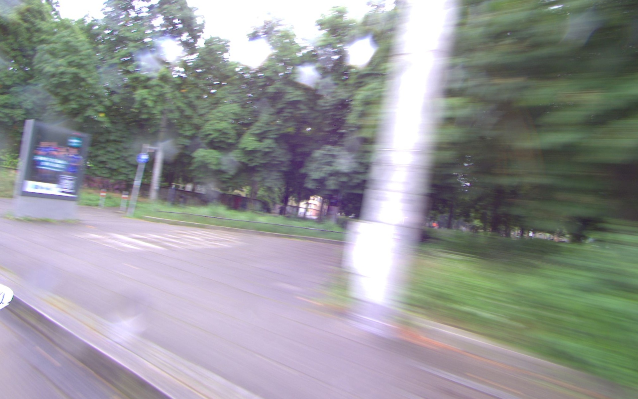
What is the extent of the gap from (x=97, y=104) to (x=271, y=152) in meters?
10.8

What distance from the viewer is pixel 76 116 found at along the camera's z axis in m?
21.6

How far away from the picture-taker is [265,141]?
21986 millimetres

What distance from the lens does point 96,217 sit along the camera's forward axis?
1197 centimetres

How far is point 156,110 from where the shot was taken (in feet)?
69.1

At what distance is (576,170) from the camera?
5.00 metres

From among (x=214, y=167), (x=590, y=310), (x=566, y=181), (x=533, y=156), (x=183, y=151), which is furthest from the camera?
(x=183, y=151)

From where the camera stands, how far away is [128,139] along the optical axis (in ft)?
74.3

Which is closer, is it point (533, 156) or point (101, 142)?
point (533, 156)

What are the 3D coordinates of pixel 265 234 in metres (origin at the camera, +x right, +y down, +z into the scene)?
(-2.22, 1.03, 13.25)

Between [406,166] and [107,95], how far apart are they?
2748cm

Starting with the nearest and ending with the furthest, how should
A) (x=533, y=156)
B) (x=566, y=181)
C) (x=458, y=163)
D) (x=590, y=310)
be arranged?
(x=590, y=310)
(x=566, y=181)
(x=533, y=156)
(x=458, y=163)

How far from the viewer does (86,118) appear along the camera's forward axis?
22.0 meters

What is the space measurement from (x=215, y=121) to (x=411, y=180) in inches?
825

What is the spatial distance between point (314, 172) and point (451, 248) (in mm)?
11916

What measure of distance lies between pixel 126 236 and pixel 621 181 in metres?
11.5

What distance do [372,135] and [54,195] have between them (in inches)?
352

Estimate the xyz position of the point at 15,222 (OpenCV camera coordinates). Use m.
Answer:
(-7.69, 0.35, 8.26)

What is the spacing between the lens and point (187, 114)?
23.2 metres

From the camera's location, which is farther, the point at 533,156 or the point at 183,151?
the point at 183,151

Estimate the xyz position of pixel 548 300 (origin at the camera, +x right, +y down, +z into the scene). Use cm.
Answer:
(252, 97, 361)

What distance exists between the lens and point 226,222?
13.7 meters

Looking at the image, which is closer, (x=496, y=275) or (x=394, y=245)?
(x=394, y=245)
